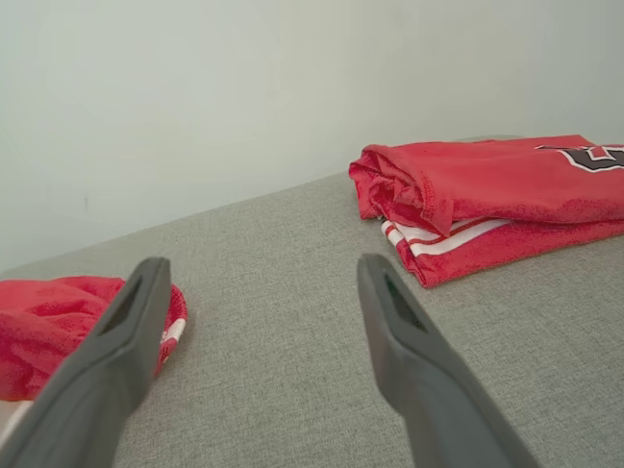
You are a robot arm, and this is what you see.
Need depth of the point at (x=59, y=411) from the camera. Give it in cm. Answer: ~6.6 cm.
Give me the depth of the point at (x=361, y=119). Give it in cm. Answer: ~62.3 cm.
Checking: how far is the point at (x=207, y=15) from my camera right now (cm)? Answer: ~53.5 cm.
Could you check if the point at (x=236, y=309) is closer to the camera than 60 cm? (yes/no) Answer: Yes.
Is the point at (x=193, y=396) more remote from the camera than the point at (x=251, y=14)? (yes/no) Answer: No.
What's the distance from my viewpoint to the point at (x=156, y=98) (cm)? Answer: ~55.7 cm.
